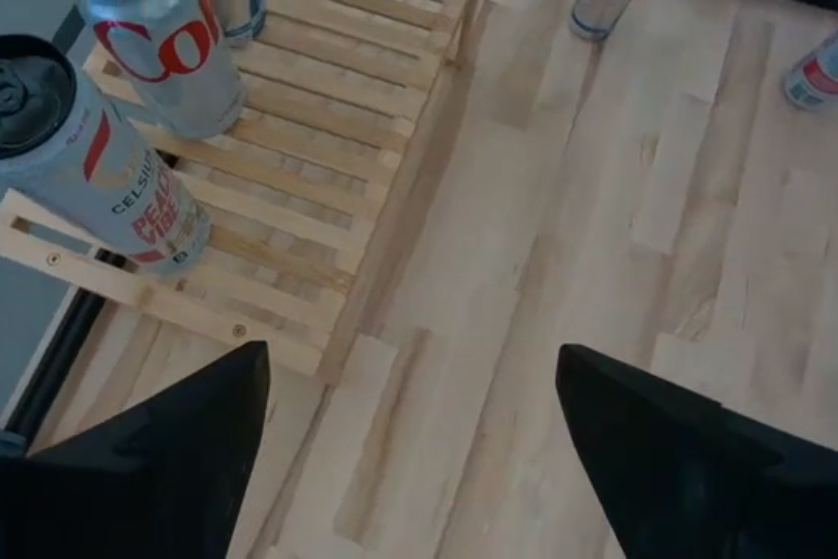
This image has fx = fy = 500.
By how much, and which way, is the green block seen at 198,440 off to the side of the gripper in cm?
no green block in view
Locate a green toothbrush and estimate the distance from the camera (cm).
no green toothbrush in this image
